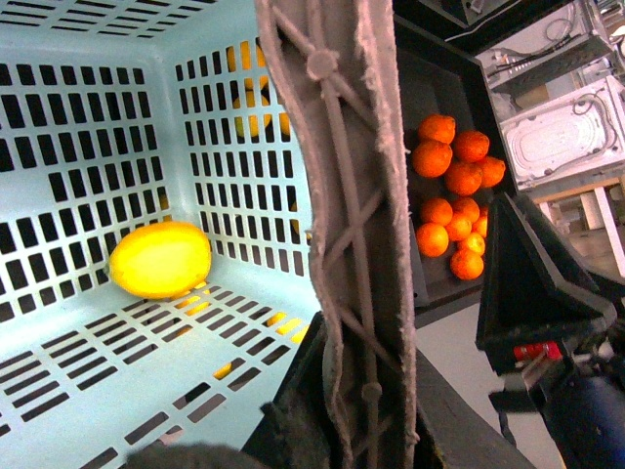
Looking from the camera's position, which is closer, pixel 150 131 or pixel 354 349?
pixel 354 349

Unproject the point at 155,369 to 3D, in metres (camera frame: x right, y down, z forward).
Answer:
(-0.100, 0.084, 0.249)

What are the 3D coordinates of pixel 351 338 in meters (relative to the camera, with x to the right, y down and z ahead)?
(0.007, 0.017, 0.068)

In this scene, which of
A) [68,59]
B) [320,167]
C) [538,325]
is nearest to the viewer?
[320,167]

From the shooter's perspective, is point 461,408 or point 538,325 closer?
point 461,408

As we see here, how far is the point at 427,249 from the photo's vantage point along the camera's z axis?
78.8cm

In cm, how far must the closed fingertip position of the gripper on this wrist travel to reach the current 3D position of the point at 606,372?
15.9

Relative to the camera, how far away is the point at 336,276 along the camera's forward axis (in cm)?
6.9

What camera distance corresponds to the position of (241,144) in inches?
12.20

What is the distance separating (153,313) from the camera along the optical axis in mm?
303

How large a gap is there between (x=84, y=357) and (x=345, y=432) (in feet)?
0.842

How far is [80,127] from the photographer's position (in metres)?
0.287

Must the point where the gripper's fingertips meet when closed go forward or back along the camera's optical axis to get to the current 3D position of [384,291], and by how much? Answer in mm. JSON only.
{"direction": "back", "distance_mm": 34}

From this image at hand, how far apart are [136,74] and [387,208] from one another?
0.312 m

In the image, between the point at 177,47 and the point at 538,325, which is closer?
the point at 538,325

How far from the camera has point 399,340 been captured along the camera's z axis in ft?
0.218

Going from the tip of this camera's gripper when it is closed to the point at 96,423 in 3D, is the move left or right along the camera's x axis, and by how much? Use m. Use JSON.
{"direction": "left", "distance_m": 0.130}

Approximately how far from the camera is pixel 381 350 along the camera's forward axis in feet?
0.219

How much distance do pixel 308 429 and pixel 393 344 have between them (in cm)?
2.0

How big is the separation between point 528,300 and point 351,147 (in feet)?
0.530

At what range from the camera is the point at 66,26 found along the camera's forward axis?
249 mm

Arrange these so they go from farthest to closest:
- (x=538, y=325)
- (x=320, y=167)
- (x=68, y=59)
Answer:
(x=68, y=59) → (x=538, y=325) → (x=320, y=167)

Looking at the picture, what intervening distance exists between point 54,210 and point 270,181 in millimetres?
161

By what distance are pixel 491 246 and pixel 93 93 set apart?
29.4 cm

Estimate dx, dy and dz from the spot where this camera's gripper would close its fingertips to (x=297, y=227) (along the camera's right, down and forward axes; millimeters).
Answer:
(-21, -28, 189)

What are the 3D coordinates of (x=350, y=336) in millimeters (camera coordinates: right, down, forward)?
(7, 17, 68)

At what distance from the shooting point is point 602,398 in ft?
0.587
